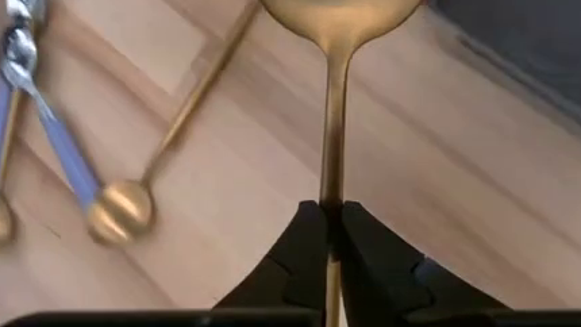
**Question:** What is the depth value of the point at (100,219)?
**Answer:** Approx. 25.9 cm.

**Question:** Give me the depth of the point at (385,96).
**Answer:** Approx. 21.9 cm.

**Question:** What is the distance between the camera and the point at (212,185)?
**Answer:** Approx. 25.3 cm.

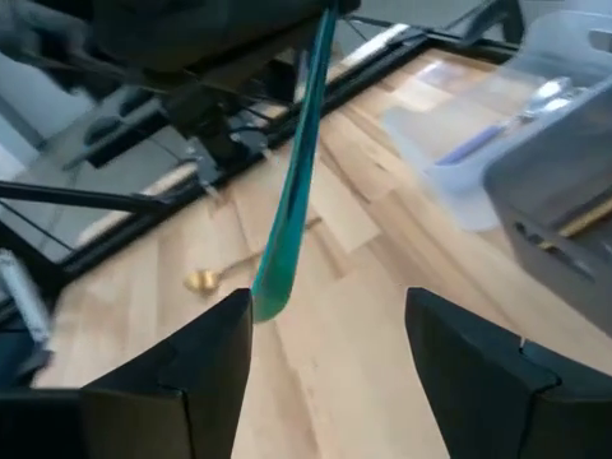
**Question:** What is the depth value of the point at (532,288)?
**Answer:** Approx. 30.3 cm.

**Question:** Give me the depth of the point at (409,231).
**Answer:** Approx. 40.1 cm.

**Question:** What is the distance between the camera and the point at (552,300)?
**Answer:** Approx. 28.9 cm.

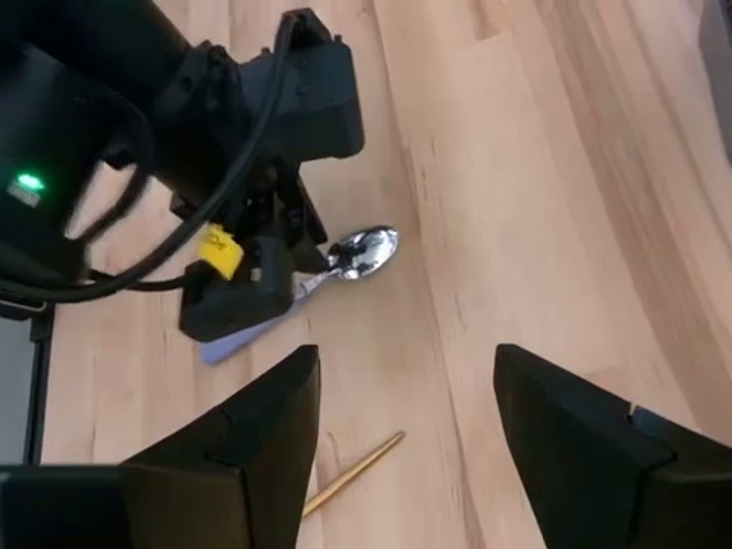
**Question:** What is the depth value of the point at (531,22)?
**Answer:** Approx. 34.9 cm.

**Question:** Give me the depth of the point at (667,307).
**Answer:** Approx. 26.4 cm.

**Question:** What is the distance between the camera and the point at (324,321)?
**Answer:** Approx. 33.6 cm.

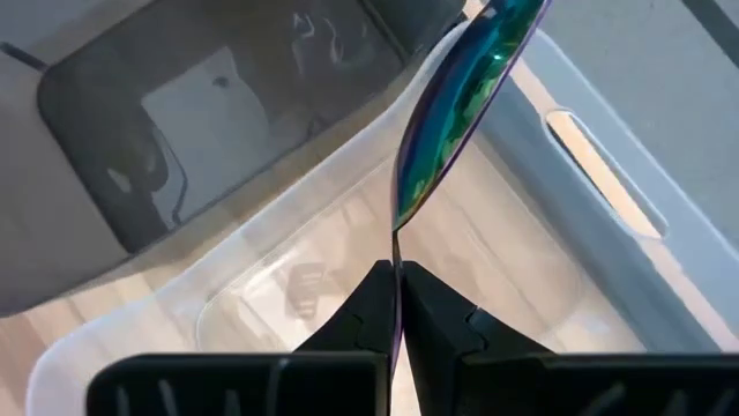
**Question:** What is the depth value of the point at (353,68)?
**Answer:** Approx. 20.0 cm.

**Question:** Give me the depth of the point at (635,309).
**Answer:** Approx. 19.1 cm.

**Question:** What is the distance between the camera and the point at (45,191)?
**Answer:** Approx. 20.0 cm.

